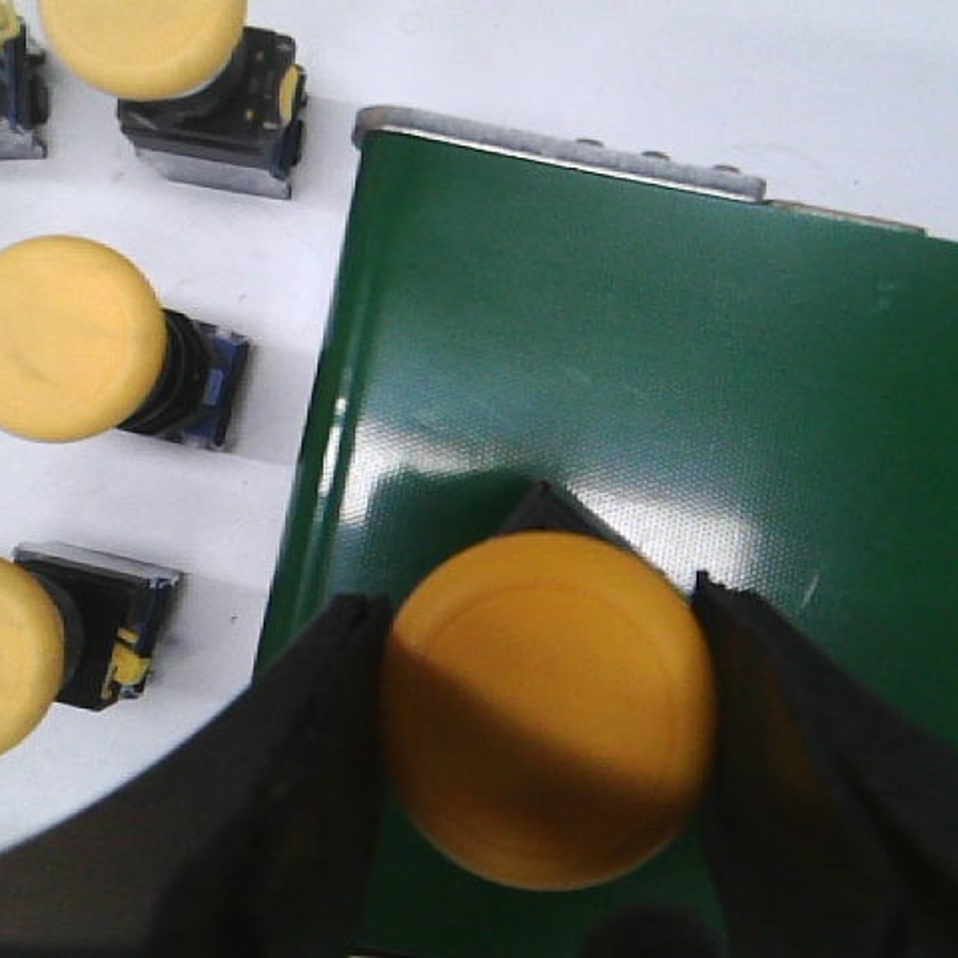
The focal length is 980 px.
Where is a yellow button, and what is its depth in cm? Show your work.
Location: (545, 679)
Opposite edges: (547, 533), (547, 889)
Apparent size = 889 - 533 = 356 px
Real size: about 3.9 cm
Distance = focal length * real size / apparent size = 980 * 3.9 / 356 = 10.7 cm
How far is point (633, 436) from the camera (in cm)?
18.7
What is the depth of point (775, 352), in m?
0.189
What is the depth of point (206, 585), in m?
0.249
